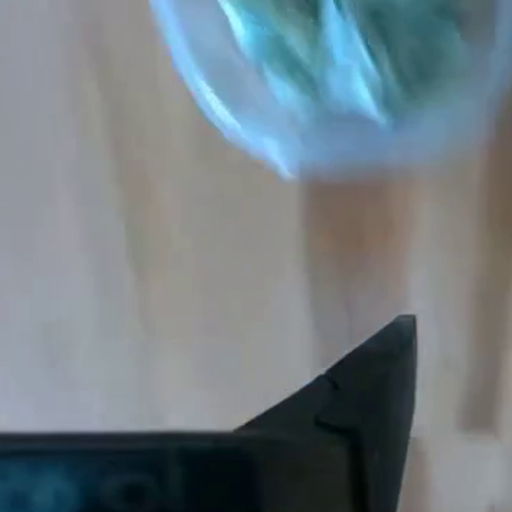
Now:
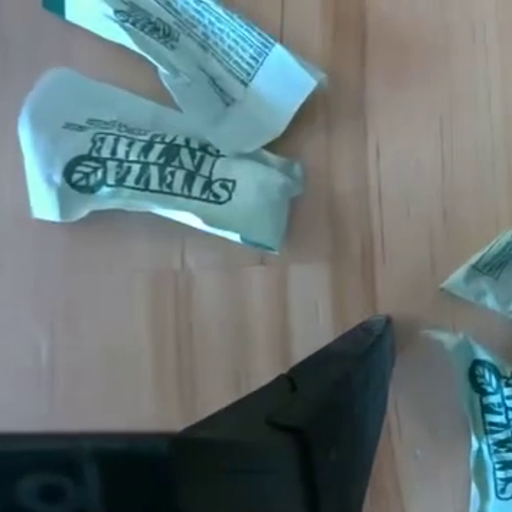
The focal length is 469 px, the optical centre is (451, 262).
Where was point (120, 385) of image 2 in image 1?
out of view
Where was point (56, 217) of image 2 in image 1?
out of view
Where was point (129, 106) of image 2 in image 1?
out of view
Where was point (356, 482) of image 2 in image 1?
on the gripper
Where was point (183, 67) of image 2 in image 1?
out of view
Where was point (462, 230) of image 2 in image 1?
out of view
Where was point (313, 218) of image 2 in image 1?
out of view
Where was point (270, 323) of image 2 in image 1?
out of view
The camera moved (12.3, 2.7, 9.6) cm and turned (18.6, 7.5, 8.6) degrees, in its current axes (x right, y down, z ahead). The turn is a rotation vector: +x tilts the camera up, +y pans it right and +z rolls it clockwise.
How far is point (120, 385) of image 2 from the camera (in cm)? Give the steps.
Match in image 1: out of view, so can't triangulate
Depth ≈ 9.7 cm
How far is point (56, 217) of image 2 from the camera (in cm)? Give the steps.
Match in image 1: out of view, so can't triangulate
Depth ≈ 9.3 cm
